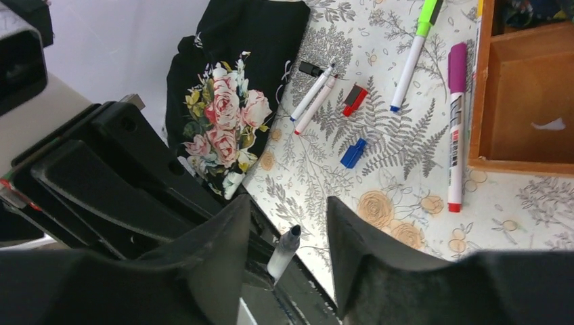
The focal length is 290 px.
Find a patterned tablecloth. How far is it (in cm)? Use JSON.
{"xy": [407, 176], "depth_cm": 27.9}
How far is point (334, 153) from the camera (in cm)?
33.8
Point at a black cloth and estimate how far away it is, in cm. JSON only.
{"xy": [229, 107], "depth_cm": 43.2}
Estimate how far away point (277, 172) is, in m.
0.403
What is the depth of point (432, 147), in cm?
26.5
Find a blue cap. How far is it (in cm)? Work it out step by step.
Location: (352, 154)
Endpoints: (345, 166), (363, 138)
Size in the image = sqrt((363 - 345)^2 + (166 - 138)^2) = 33 px
Physical size ≈ 3.5 cm
Distance from the camera = focal length * physical size / size in the image = 290 * 3.5 / 33 = 30.8 cm
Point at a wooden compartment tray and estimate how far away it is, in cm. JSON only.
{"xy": [514, 164], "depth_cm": 18.4}
